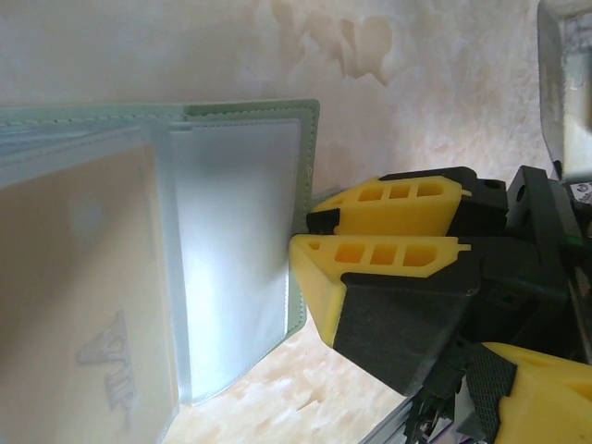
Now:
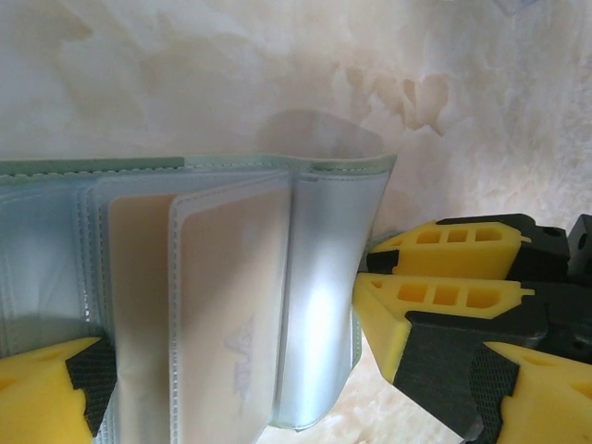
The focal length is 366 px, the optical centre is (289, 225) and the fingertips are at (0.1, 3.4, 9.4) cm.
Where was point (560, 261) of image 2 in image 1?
[498, 214]
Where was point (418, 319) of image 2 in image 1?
[353, 281]
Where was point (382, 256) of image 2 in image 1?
[322, 216]
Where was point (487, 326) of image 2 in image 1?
[423, 284]
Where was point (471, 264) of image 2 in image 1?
[412, 220]
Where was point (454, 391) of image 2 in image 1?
[392, 352]
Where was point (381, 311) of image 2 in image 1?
[317, 274]
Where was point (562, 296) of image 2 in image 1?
[497, 249]
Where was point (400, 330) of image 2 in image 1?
[336, 293]
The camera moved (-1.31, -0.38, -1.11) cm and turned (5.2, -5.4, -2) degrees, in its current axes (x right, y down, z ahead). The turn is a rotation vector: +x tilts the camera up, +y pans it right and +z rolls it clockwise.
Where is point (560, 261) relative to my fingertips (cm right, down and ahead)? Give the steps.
Same point in image 1: (498, 214)
Lens distortion: small, but there's too little parallax to triangulate reliably
Estimated depth ≈ 13.3 cm
Right of the camera ≈ 10.0 cm
Down from the camera ≈ 1.3 cm
Offset = (right, down, depth) - fingertips = (10.0, 1.3, 13.3) - (0.1, 3.4, 9.4) = (9.9, -2.1, 3.9) cm
Between the fingers? no
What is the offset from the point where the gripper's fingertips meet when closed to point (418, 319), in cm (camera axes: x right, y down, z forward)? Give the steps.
Same point in image 1: (353, 281)
Lens distortion: small
Corrected for the turn = (353, 281) rotated by (-5.2, 5.4, 2) degrees = (388, 320)
Shift in x = 388 - 418 = -30 px
Pixels from centre = 388 - 289 = 99 px
Depth = (focal length · move right - pixels from centre · move ahead) / shift = (366 · (-1.31) - 99 · (-1.11)) / (-30) = (-479.46 - (-109.89)) / (-30) = -369.57 / (-30) = 12.3 cm
Right of the camera = (x - centre x) · depth / focal length = (418 - 289) · 12.3 / 366 = 4.3 cm
Down from the camera = (y - centre y) · depth / focal length = (319 - 225) · 12.3 / 366 = 3.2 cm
Offset = (right, down, depth) - fingertips = (4.3, 3.2, 12.3) - (0.1, 3.4, 9.4) = (4.2, -0.2, 2.9) cm
Between the fingers? no
